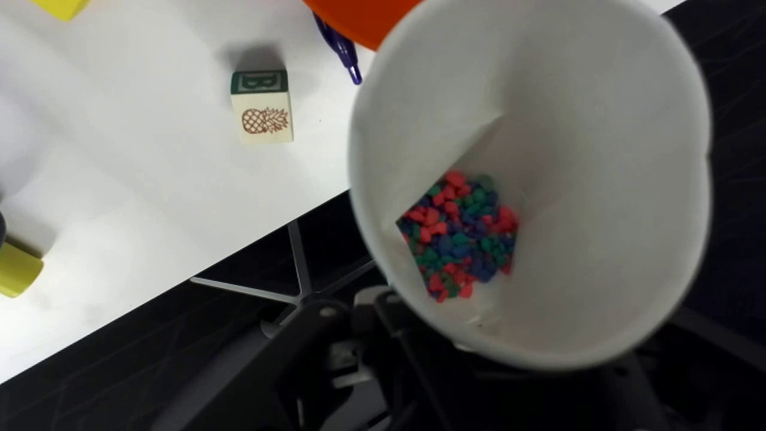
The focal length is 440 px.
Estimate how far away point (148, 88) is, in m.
0.245
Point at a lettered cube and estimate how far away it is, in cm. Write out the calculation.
Location: (259, 87)
Edge pixels: (258, 71), (264, 143)
Apparent size = √((264 − 258)² + (143 − 71)²) = 72 px
Physical size ≈ 4.0 cm
Distance = focal length × physical size ÷ apparent size = 440 × 4.0 ÷ 72 = 24.4 cm
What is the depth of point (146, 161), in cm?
27.3
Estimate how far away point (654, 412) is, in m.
0.075
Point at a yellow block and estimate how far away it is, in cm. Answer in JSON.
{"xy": [20, 264], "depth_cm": 28.4}
